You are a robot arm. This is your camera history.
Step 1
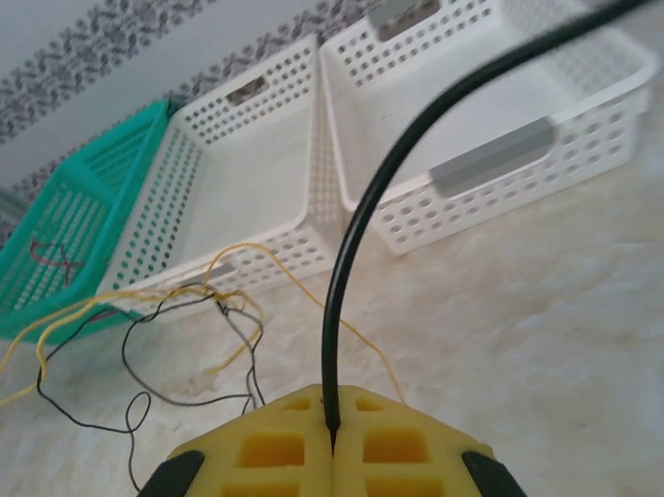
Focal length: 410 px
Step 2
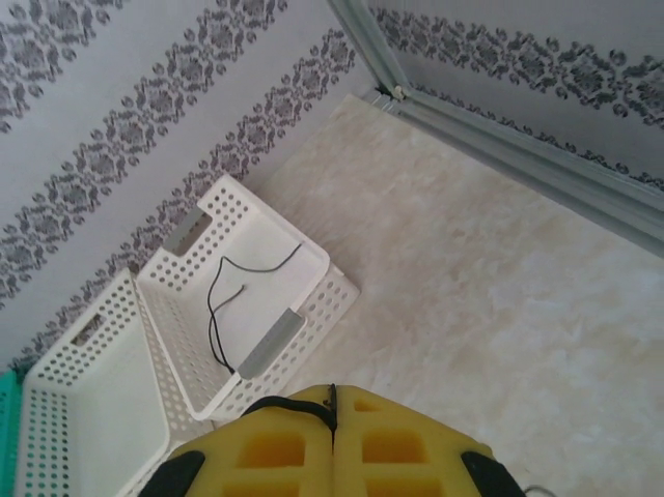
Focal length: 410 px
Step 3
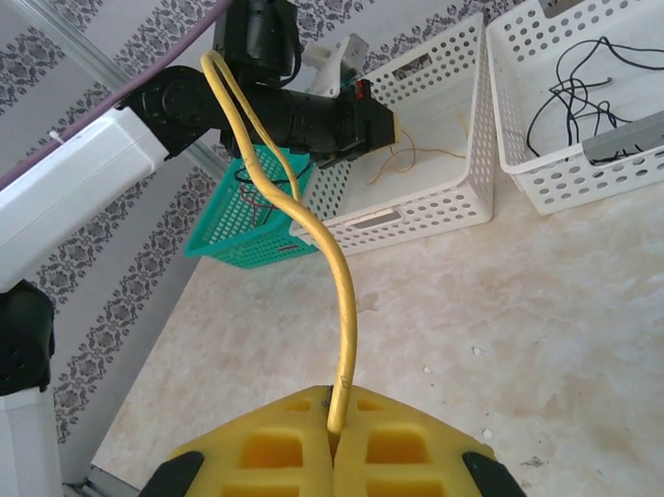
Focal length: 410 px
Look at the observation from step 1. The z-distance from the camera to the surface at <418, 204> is 0.296m.
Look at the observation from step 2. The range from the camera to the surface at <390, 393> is 0.385m.
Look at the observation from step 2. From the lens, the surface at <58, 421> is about 0.618m away.
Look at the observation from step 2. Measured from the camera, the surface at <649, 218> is 0.347m away.
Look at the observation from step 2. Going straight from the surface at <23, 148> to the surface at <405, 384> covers 0.539m.
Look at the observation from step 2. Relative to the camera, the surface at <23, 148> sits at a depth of 0.508m.
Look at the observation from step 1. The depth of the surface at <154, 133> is 0.553m.
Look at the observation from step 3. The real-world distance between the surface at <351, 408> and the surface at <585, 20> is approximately 0.608m.
